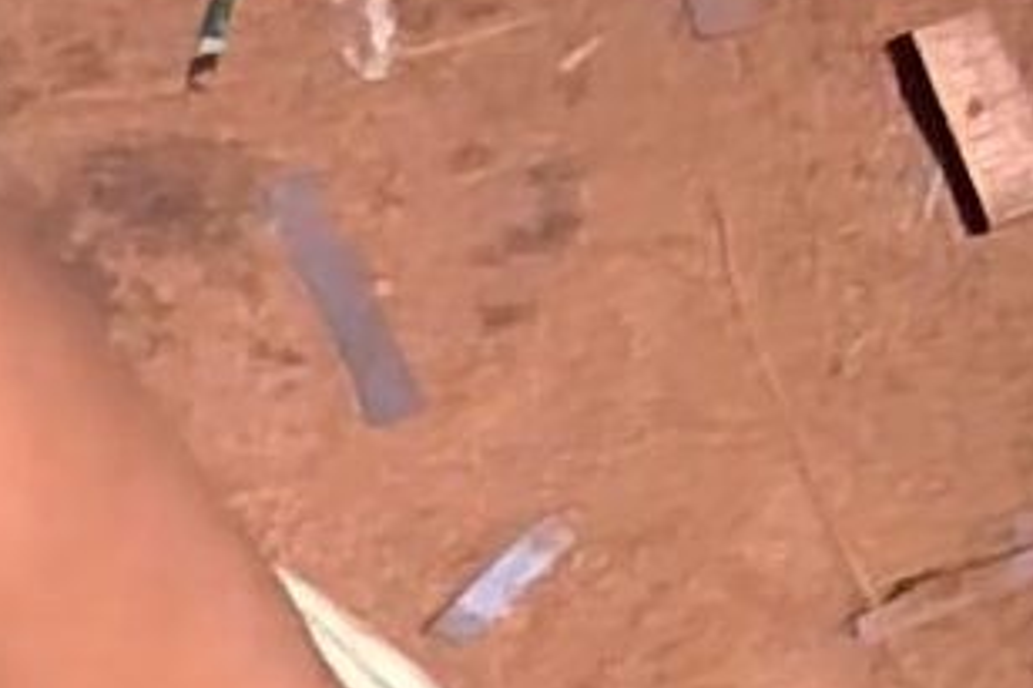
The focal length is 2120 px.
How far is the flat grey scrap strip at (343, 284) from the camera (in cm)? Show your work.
Edge pixels: (281, 172), (400, 422)
True size ≈ 8.2 cm
Size in pixels = √((400 − 281)² + (422 − 172)²) = 277 px
Distance = focal length × true size / size in pixels = 2120 × 8.2 / 277 = 62.8 cm
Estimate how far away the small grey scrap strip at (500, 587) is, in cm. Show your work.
Edge pixels: (443, 639), (566, 521)
True size ≈ 5.0 cm
Size in pixels = √((566 − 443)² + (639 − 521)²) = 170 px
Distance = focal length × true size / size in pixels = 2120 × 5.0 / 170 = 62.4 cm
